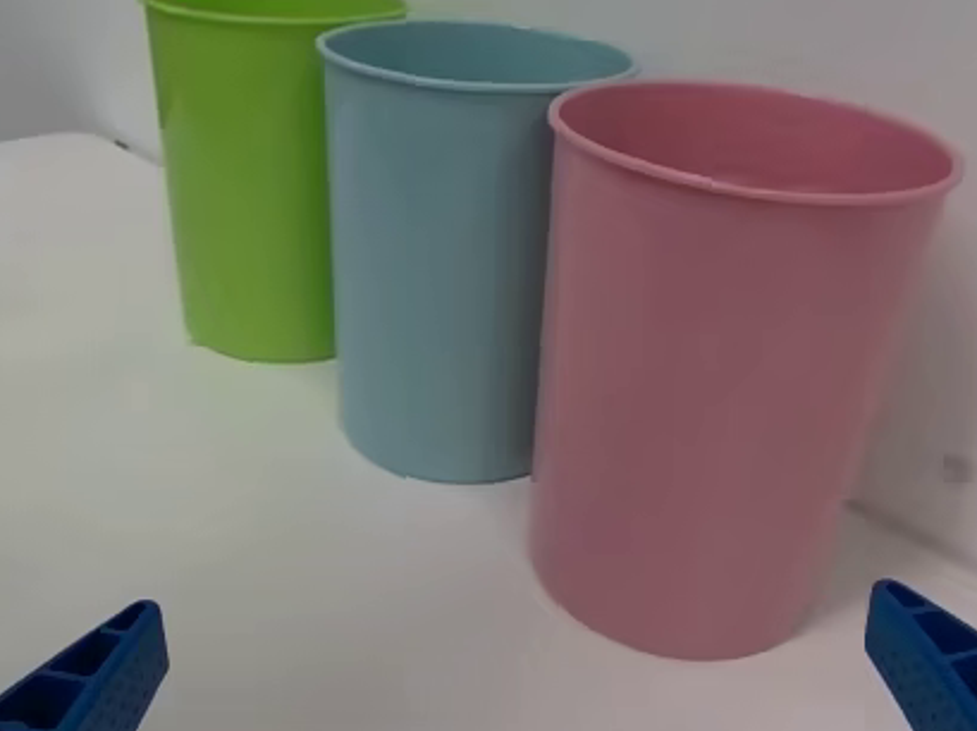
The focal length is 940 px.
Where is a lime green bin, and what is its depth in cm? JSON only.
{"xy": [235, 84], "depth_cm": 53.1}
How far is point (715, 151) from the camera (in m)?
0.459
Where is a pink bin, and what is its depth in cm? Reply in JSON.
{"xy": [722, 323], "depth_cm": 34.2}
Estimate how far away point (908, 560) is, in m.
0.496
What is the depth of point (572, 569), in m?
0.436
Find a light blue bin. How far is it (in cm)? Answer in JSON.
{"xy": [438, 168], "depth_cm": 43.3}
